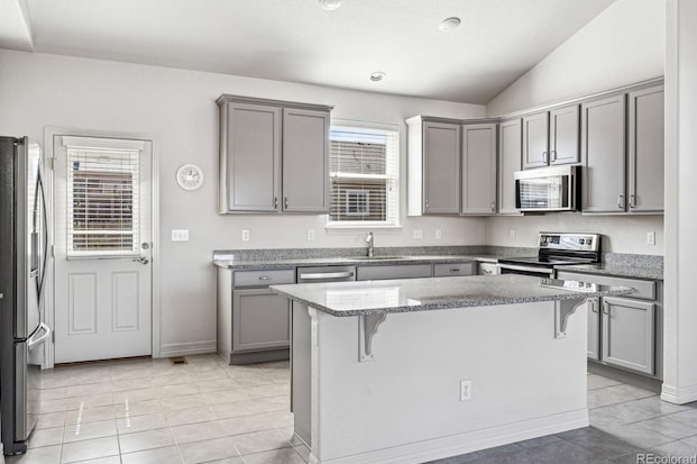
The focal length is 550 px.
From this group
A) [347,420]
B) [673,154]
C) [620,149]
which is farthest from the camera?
[620,149]

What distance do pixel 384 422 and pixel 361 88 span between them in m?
3.79

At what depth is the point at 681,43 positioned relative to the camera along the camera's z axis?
3.63 metres

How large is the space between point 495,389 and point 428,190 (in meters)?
2.98

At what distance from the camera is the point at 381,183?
5.90 m

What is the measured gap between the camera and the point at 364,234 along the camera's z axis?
5.75m

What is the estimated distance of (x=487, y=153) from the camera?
5714 millimetres

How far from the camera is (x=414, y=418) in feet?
9.14

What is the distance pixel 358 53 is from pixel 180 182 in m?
2.00

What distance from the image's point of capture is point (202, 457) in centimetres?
281

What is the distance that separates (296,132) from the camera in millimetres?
5055

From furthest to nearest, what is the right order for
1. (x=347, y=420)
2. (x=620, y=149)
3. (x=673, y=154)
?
(x=620, y=149)
(x=673, y=154)
(x=347, y=420)

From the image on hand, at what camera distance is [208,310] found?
509 cm

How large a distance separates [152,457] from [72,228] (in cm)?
252

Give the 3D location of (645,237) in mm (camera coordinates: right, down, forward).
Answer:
(2465, 46, 4524)

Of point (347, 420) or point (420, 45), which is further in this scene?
point (420, 45)

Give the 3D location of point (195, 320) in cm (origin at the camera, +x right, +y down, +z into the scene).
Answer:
(-141, 82, 505)

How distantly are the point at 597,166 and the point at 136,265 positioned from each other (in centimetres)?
406

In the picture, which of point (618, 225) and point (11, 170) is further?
point (618, 225)

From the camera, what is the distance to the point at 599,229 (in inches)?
195

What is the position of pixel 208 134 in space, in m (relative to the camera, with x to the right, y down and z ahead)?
(-1.29, -0.90, 5.04)

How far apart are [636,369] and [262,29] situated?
3.89m

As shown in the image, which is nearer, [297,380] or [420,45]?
[297,380]
